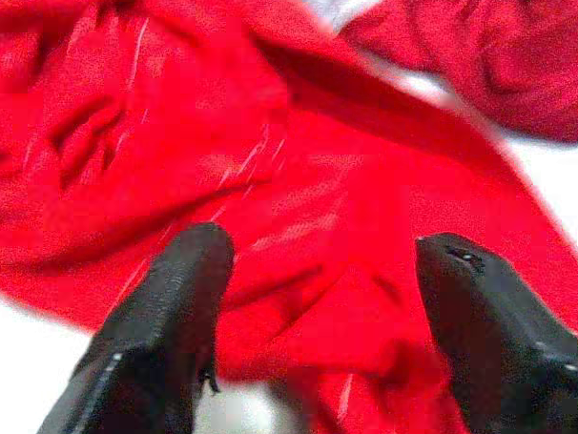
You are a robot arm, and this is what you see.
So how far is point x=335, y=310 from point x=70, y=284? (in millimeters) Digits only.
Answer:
88
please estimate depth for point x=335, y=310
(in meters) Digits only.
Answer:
0.120
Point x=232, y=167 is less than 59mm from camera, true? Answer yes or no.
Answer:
No.
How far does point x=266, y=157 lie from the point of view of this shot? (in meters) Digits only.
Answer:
0.146
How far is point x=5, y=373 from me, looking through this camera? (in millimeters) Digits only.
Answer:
126
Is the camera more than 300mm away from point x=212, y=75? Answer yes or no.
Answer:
No.
